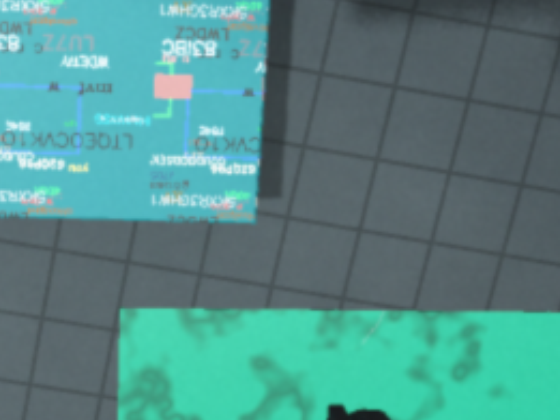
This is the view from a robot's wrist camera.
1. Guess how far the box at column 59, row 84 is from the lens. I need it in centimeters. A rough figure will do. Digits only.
35
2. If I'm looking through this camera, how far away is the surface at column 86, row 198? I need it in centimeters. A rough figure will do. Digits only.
36
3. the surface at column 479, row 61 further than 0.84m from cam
no
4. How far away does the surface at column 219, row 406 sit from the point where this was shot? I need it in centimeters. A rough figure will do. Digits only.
41
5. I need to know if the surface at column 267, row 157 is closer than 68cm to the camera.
yes
